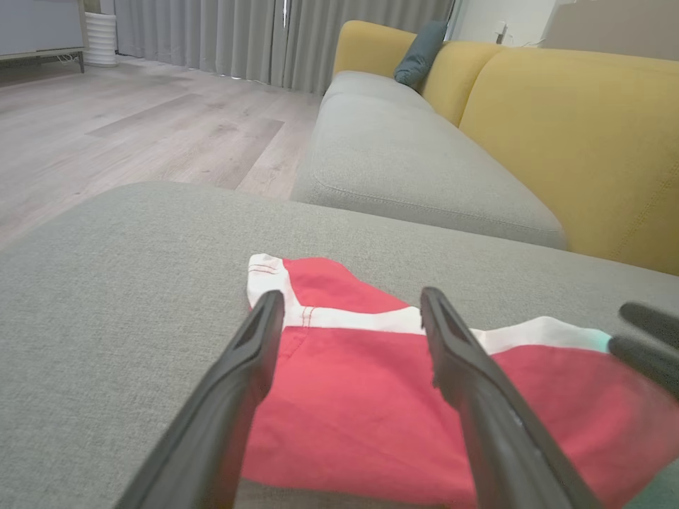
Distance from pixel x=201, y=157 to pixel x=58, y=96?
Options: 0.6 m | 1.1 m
1.1 m
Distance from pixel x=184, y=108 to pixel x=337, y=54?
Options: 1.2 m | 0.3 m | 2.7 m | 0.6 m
1.2 m
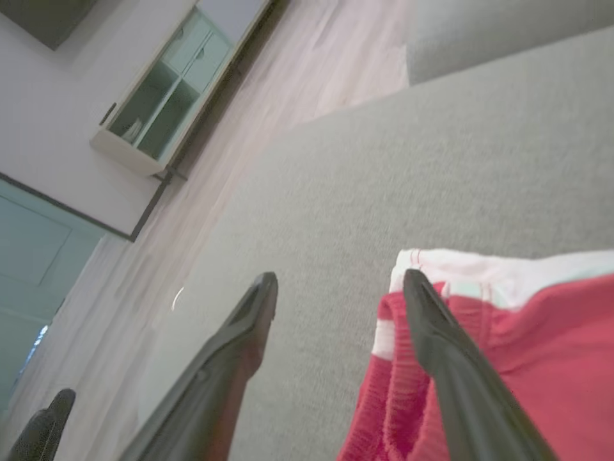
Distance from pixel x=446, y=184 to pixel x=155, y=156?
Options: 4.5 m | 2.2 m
2.2 m
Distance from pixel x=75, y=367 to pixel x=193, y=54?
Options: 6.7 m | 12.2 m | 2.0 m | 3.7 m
2.0 m
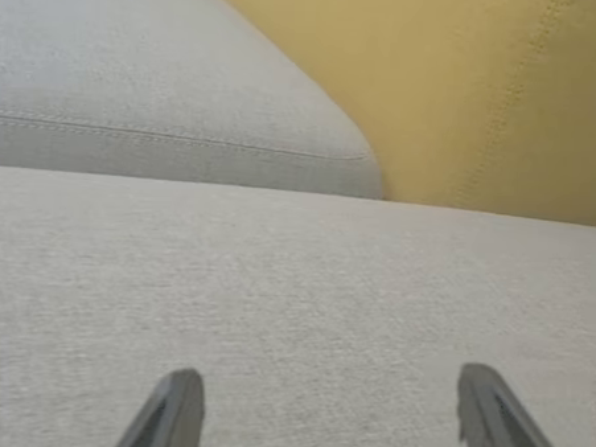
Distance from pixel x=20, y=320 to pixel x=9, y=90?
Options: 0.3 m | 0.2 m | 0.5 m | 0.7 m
0.3 m
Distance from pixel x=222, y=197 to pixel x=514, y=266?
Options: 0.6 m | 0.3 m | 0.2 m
0.2 m
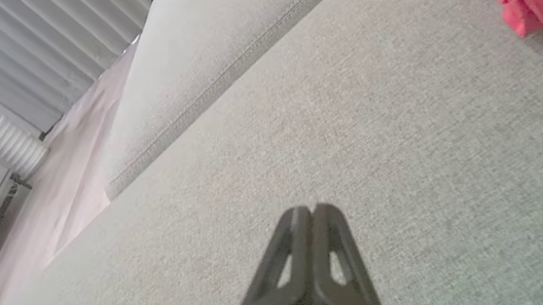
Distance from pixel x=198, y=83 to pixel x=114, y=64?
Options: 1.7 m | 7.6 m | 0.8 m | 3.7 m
3.7 m
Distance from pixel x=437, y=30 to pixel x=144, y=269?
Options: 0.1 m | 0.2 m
0.2 m
